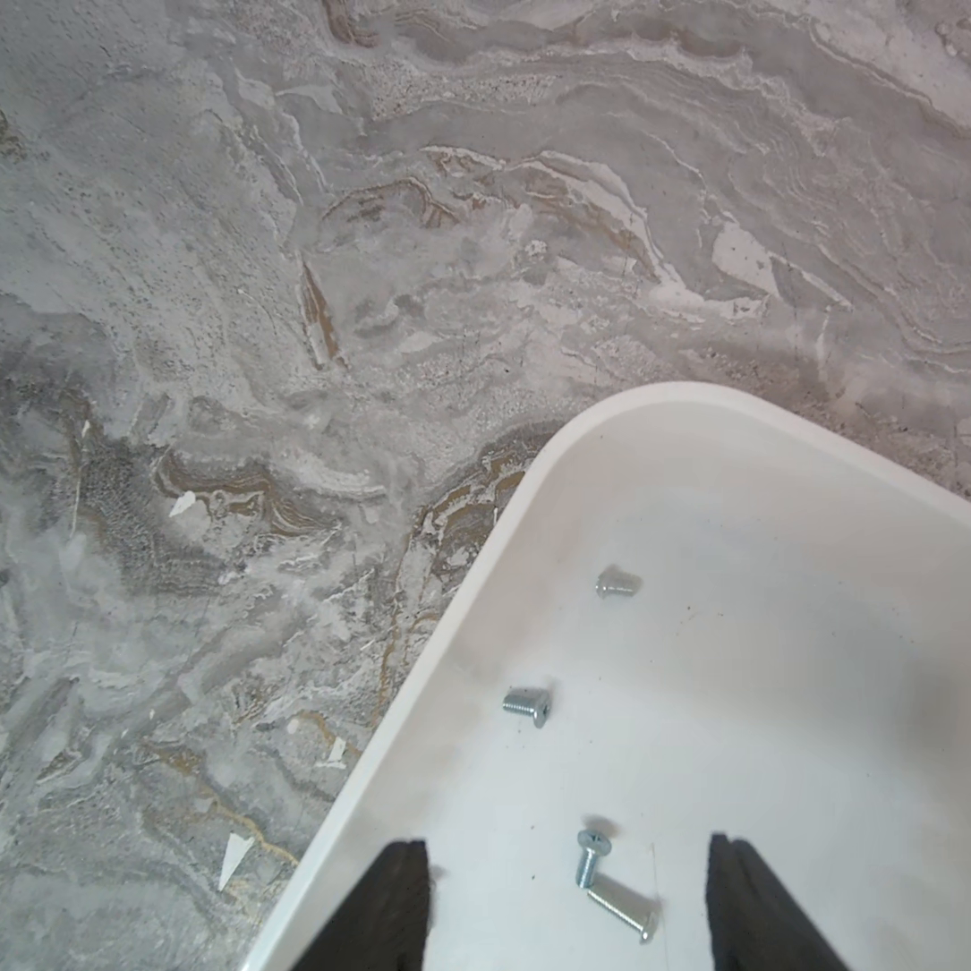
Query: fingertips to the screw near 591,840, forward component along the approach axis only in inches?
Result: 3.1
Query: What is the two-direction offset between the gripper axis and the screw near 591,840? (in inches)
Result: right: 0.2, down: 3.7
